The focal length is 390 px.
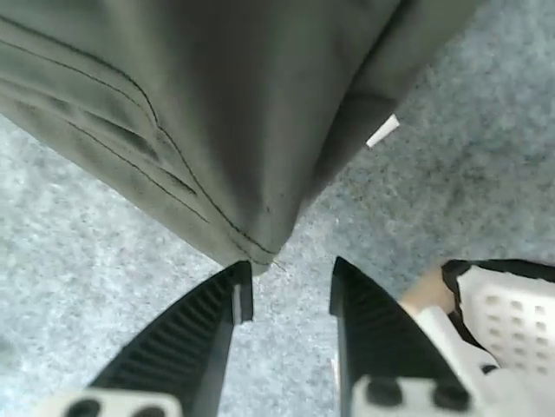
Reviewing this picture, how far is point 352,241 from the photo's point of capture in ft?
0.540

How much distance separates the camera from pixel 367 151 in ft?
0.496

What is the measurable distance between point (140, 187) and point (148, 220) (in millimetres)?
16

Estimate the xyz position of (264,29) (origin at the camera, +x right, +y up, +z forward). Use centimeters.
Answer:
(-0.4, 5.6, 12.2)

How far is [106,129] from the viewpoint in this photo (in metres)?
0.144

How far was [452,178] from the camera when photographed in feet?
0.511

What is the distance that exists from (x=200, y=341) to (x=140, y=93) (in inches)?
3.54

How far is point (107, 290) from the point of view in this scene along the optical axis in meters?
0.176

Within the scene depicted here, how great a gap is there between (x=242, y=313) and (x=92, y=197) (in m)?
0.083

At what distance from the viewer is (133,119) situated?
14.1 cm

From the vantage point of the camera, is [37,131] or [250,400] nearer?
[37,131]

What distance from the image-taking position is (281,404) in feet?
0.668

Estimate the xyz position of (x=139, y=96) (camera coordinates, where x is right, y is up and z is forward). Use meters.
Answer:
(-0.048, 0.040, 0.139)

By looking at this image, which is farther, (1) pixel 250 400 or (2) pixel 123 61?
(1) pixel 250 400

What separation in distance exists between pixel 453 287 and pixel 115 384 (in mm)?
150

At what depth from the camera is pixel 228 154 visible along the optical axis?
0.135 metres

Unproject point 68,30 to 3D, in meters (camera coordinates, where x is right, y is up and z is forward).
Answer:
(-0.071, 0.060, 0.133)

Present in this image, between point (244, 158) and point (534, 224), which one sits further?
point (534, 224)

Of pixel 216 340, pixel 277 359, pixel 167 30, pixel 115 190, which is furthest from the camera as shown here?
pixel 277 359

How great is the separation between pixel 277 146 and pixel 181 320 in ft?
0.211

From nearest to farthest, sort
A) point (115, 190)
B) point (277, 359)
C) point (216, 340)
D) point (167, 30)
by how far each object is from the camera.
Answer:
point (216, 340), point (167, 30), point (115, 190), point (277, 359)

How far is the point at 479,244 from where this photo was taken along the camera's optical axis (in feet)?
0.546

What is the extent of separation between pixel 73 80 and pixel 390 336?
0.132 m
